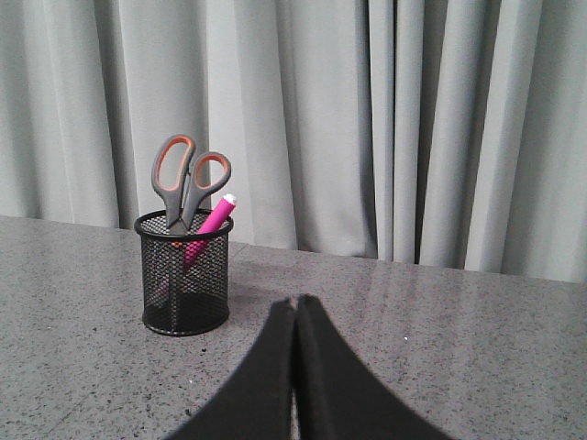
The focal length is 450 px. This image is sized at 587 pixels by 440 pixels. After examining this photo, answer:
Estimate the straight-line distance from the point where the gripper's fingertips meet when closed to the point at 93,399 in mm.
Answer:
271

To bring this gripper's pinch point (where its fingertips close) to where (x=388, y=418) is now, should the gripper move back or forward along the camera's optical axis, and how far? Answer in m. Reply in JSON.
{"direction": "back", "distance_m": 0.053}

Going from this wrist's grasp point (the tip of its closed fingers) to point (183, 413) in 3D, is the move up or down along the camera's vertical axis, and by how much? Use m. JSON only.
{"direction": "down", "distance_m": 0.108}

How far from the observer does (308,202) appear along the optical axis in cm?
66.3

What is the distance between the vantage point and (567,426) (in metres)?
0.31

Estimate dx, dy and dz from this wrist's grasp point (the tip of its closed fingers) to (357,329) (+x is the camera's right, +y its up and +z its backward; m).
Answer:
(0.057, -0.082, -0.312)

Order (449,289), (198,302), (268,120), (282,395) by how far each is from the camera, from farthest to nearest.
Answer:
(268,120), (449,289), (198,302), (282,395)

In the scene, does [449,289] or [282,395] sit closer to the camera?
[282,395]

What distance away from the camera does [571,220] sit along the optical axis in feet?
1.85

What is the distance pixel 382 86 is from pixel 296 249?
25.8 cm

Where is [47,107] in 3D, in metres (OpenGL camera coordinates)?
(-0.398, 0.164, -0.722)

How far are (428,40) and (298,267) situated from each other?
331 millimetres

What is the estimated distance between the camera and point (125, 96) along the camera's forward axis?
0.68m

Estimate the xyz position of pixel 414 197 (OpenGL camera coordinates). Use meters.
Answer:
(0.159, 0.018, -0.612)

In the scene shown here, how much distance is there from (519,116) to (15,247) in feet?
2.19

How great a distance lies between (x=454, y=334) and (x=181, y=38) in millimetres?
511

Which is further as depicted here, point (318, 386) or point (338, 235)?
point (338, 235)

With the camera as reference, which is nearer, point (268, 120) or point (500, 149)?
point (500, 149)

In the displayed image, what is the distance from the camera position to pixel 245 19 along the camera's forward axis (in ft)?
1.87

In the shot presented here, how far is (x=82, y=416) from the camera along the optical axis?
1.003 feet

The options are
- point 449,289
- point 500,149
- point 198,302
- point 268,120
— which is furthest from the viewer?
point 268,120

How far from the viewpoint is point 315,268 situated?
0.57m

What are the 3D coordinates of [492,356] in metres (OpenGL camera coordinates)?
(0.170, -0.127, -0.394)

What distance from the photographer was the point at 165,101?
0.64m

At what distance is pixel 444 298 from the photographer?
50.1 cm

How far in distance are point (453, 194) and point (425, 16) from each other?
233 millimetres

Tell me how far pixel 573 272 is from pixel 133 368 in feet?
1.73
